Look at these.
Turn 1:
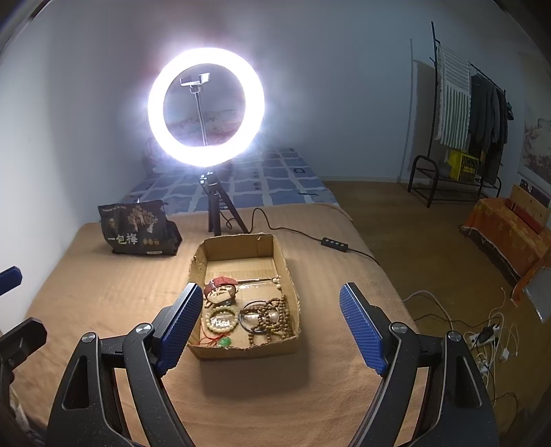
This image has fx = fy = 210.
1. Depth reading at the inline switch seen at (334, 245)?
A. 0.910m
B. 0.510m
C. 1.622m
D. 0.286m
B
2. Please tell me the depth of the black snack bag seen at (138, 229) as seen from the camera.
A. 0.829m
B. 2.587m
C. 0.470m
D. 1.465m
C
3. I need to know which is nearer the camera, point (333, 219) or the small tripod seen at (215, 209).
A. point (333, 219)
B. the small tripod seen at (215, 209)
B
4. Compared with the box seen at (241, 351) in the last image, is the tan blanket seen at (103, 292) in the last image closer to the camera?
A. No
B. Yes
A
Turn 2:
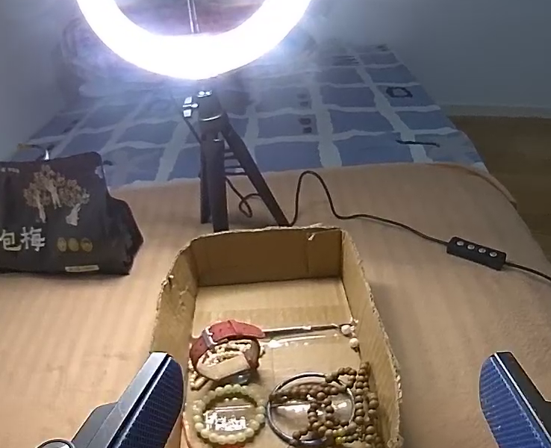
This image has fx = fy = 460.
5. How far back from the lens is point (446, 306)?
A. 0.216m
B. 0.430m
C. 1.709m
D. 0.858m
B
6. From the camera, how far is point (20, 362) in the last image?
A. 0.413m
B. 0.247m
A
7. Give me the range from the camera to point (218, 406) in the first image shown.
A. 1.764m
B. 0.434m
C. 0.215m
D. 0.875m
C
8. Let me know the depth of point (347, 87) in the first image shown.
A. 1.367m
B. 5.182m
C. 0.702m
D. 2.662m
A
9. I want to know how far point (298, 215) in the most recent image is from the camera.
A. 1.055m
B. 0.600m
B
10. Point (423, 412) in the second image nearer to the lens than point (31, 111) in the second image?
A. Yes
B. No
A
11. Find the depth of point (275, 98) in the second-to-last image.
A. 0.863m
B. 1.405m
B
